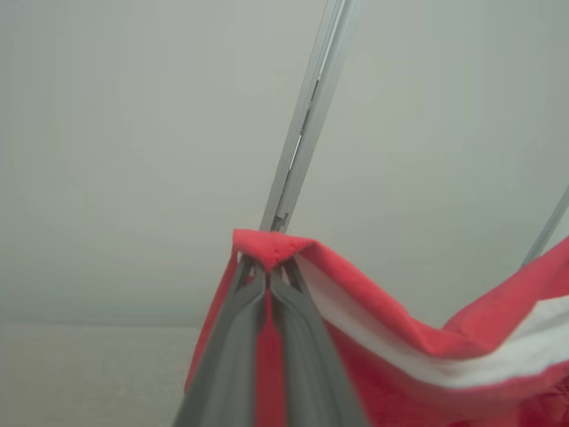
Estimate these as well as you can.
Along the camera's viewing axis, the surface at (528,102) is 81.7 cm out.
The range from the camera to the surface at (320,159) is 70.6 cm.
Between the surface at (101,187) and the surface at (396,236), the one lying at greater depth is the surface at (396,236).
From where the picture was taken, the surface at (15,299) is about 57.6 cm away.
